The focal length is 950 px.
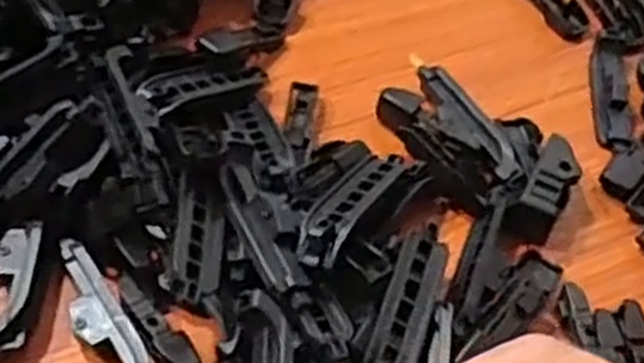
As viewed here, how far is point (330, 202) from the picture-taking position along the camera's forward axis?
0.356 m

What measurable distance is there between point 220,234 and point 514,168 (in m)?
0.134

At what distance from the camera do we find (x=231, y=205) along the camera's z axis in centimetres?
35.1

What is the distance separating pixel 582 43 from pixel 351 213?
0.649 ft

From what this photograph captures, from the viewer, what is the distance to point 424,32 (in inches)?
18.91

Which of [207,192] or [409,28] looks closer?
[207,192]

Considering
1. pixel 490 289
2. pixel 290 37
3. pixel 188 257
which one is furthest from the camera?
pixel 290 37

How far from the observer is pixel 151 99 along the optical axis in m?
0.379

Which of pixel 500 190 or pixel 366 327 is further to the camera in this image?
pixel 500 190

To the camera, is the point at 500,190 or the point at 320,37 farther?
the point at 320,37

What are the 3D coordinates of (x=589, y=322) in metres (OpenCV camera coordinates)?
(0.101, 0.053, 0.350)

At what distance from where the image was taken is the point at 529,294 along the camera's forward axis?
354mm

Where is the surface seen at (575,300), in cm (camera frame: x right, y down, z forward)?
(9.8, 4.6, 35.9)

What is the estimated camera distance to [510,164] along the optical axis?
1.315 ft

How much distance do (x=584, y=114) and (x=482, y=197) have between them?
0.090 meters

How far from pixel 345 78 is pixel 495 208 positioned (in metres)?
0.114

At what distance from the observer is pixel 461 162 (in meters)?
0.401

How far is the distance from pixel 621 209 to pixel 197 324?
0.190 metres

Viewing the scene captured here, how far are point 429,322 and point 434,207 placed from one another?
75mm

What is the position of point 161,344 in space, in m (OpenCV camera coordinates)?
(-0.054, 0.055, 0.323)

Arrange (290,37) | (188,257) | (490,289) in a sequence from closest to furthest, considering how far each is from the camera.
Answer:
(188,257)
(490,289)
(290,37)

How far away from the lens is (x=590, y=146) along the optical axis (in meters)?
0.435

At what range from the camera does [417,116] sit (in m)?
0.413
